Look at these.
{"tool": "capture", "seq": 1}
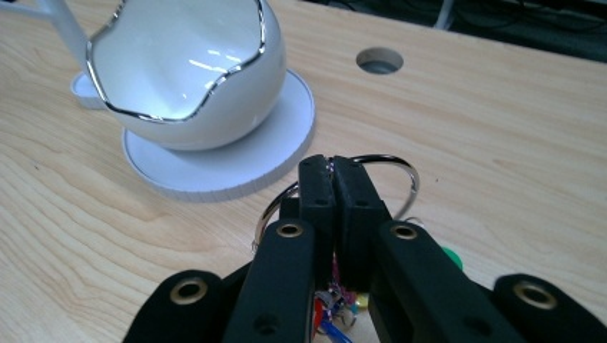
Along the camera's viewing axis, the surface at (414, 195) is 223 millimeters out.
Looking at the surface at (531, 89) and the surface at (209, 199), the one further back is the surface at (531, 89).
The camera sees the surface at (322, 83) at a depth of 312 millimeters.
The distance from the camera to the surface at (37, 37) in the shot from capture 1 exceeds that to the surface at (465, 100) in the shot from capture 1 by 115 millimeters.
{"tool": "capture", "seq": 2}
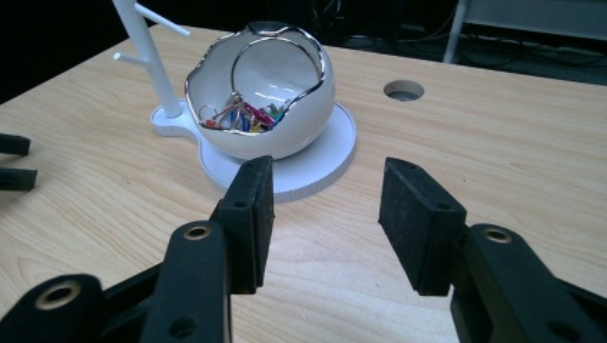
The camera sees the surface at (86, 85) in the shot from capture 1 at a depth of 311 millimeters.
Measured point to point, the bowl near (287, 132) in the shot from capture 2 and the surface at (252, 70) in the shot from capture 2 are 110 millimeters apart.
